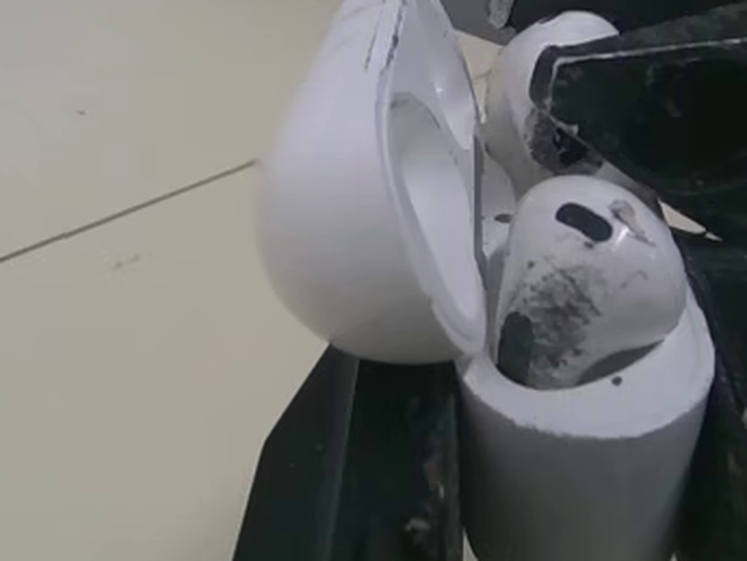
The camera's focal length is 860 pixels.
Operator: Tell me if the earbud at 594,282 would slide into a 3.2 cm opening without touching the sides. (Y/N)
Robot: Y.
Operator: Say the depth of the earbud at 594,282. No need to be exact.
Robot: 6 cm.
